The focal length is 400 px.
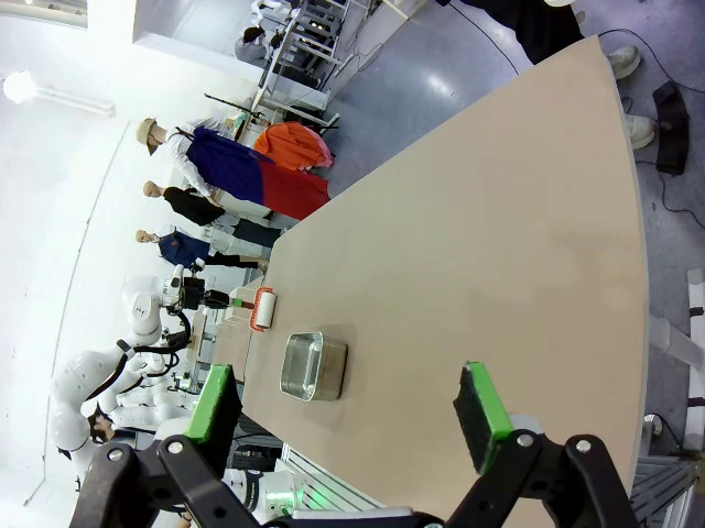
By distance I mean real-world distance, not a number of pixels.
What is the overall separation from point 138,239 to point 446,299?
14.407 feet

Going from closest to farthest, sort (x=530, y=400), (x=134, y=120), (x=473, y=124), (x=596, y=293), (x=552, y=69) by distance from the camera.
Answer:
(x=596, y=293) → (x=530, y=400) → (x=552, y=69) → (x=473, y=124) → (x=134, y=120)

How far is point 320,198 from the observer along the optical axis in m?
2.69

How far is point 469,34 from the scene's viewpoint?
2.14 m

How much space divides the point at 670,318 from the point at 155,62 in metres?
4.54

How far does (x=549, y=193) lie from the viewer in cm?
40.1

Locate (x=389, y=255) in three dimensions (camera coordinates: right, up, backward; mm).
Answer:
(59, 27, -668)

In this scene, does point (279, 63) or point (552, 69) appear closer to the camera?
point (552, 69)

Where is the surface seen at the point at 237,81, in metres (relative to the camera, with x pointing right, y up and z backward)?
(-1.243, 2.019, -3.787)

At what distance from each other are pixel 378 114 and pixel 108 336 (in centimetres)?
366.3

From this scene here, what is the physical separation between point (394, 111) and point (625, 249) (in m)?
2.75

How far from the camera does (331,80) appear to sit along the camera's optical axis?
4437 mm

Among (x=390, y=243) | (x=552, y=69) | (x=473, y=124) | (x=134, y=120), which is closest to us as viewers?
(x=552, y=69)

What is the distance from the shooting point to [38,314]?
340.7cm

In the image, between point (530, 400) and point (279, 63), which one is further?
point (279, 63)

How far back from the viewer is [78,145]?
3.78m

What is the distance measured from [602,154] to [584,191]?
46 mm

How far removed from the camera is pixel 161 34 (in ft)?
11.16

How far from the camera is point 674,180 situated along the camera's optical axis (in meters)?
0.94

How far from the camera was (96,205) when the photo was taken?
12.770ft

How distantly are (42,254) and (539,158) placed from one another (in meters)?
4.82

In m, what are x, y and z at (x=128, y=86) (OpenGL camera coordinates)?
(-2.549, 2.092, -3.647)
